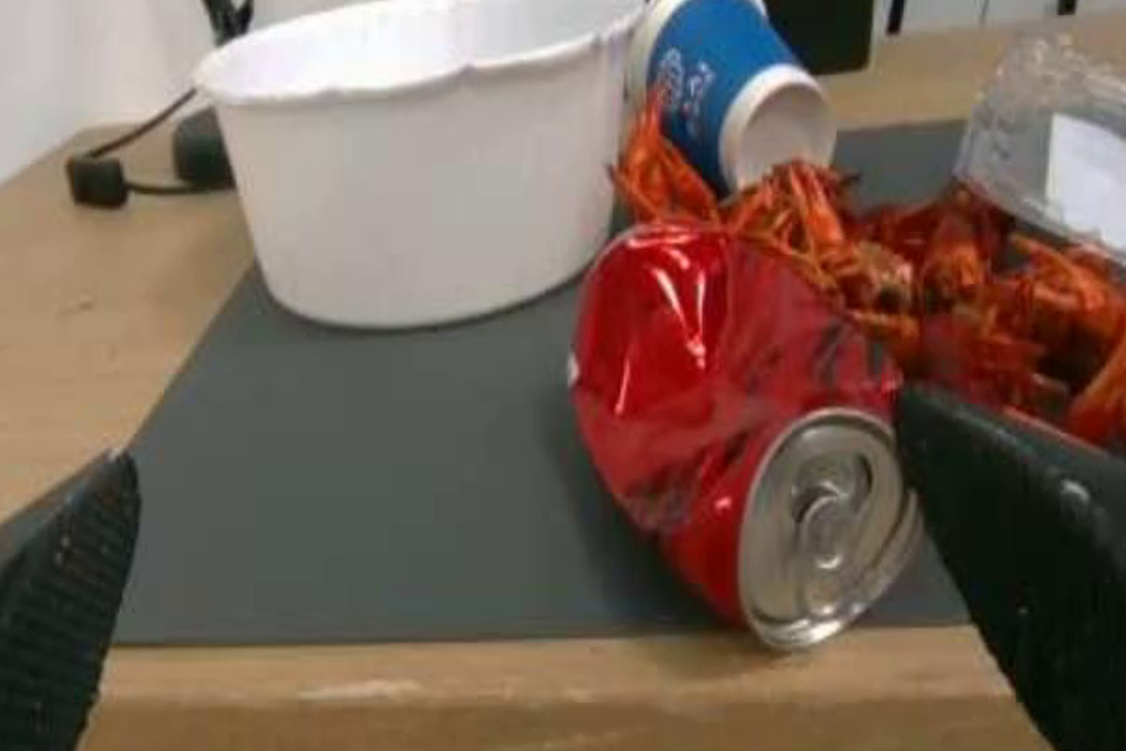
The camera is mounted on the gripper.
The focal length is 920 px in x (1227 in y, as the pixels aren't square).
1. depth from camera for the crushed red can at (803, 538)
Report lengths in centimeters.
22.3 cm
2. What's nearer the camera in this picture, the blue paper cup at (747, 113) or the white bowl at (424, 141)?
The white bowl
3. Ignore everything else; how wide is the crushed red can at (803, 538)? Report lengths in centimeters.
7.7 cm
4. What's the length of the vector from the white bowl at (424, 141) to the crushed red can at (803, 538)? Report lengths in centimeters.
20.5 cm
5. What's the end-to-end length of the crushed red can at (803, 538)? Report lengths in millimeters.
126 mm
